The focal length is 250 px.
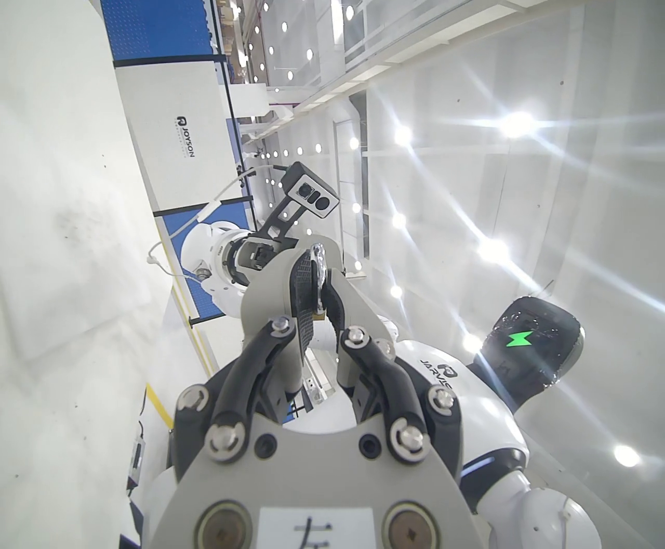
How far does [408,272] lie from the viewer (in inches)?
189.05

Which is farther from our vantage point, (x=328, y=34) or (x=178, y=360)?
(x=328, y=34)

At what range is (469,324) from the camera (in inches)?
156.00

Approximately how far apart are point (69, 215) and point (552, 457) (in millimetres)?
4995

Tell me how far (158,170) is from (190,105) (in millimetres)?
737

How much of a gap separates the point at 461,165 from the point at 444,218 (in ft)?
2.591

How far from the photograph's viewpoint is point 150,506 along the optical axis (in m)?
0.341

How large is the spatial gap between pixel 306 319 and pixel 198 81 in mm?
3163

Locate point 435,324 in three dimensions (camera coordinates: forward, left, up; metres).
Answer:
(4.521, -2.065, -0.910)

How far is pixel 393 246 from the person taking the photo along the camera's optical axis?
4961mm

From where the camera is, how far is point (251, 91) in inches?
186.43

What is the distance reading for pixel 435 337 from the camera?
461.4 cm

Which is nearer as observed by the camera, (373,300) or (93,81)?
(93,81)

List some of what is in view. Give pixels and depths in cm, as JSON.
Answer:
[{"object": "white label", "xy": [317, 531], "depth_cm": 4.7}]

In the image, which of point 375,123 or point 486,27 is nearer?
point 486,27

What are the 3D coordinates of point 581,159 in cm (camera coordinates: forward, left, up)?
(232.0, -264.0, 117.0)

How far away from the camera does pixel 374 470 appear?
5.6 centimetres

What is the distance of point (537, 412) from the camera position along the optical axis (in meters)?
3.082
